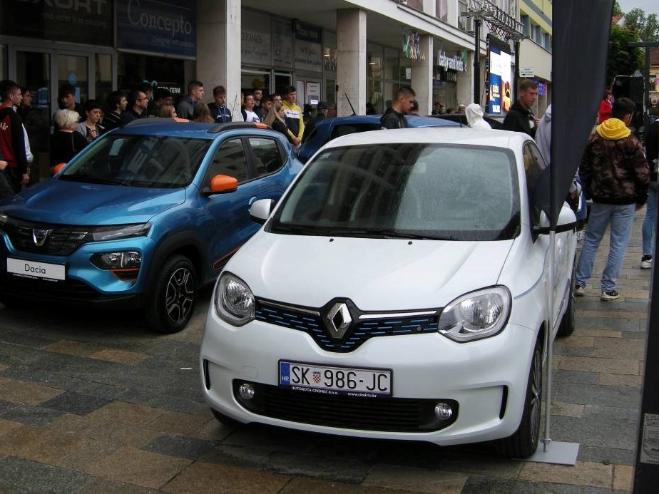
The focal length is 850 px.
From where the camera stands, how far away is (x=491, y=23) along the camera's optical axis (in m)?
28.4

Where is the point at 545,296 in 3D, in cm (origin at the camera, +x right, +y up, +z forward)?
(116, -27, 462)

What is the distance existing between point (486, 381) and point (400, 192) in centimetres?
156

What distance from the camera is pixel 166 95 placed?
11.1 m

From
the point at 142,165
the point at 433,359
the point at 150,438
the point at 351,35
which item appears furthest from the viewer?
the point at 351,35

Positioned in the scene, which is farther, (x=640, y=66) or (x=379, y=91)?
(x=640, y=66)

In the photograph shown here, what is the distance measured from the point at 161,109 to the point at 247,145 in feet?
10.3

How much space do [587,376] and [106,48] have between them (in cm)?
1129

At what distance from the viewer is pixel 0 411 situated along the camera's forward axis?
5062mm

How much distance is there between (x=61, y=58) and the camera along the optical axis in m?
13.5

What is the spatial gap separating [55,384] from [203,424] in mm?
1265

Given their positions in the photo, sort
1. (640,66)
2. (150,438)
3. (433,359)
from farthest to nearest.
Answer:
(640,66)
(150,438)
(433,359)

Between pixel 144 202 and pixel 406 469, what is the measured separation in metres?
3.40

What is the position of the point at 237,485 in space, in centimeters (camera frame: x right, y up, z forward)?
(-44, -114, 410)

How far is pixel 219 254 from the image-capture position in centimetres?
747

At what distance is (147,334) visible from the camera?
6.88 m

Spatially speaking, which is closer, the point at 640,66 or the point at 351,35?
the point at 351,35

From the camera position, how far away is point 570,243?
262 inches

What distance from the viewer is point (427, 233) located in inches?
189

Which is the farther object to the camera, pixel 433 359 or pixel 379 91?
pixel 379 91

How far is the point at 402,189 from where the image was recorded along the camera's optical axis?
515cm

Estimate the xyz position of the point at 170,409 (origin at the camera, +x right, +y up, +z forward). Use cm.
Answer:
(-97, -99, 518)

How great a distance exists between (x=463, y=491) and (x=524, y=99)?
7.05 m
